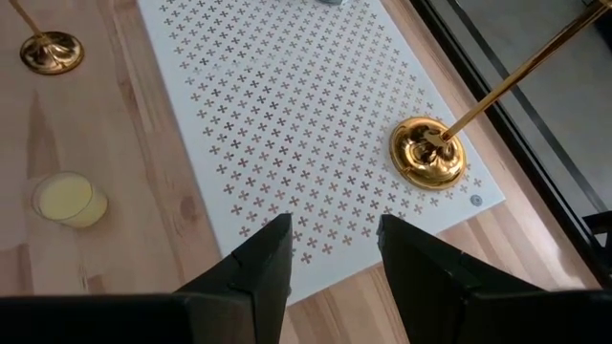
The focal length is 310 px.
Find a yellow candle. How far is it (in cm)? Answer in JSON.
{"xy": [71, 202], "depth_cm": 30.1}
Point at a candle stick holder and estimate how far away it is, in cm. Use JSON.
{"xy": [427, 152], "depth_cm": 24.7}
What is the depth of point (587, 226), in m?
0.442
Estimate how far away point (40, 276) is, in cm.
30.7
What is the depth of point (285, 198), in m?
0.224
